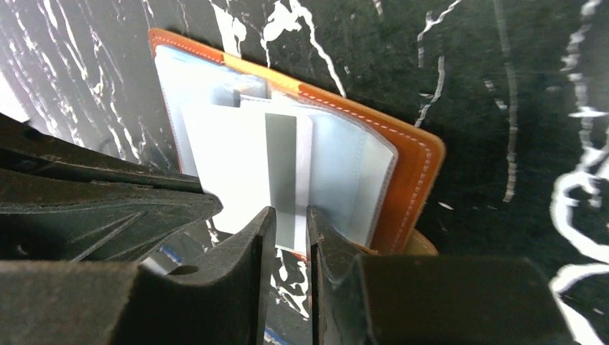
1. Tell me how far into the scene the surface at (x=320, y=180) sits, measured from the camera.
The camera's distance to the surface at (x=320, y=180) comes out to 13.3 cm.
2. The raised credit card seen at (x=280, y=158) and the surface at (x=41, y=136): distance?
The straight-line distance between the raised credit card seen at (x=280, y=158) and the surface at (x=41, y=136) is 10.1 cm.
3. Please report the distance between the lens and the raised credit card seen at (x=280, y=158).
The range from the camera to the raised credit card seen at (x=280, y=158) is 13.6 cm.
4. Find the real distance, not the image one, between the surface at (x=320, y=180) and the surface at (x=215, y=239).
Measured point to point, the surface at (x=320, y=180) and the surface at (x=215, y=239) are 16.0 cm apart.
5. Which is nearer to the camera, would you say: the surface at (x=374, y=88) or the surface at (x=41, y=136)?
Measured from the camera, the closer of the surface at (x=374, y=88) and the surface at (x=41, y=136) is the surface at (x=374, y=88).
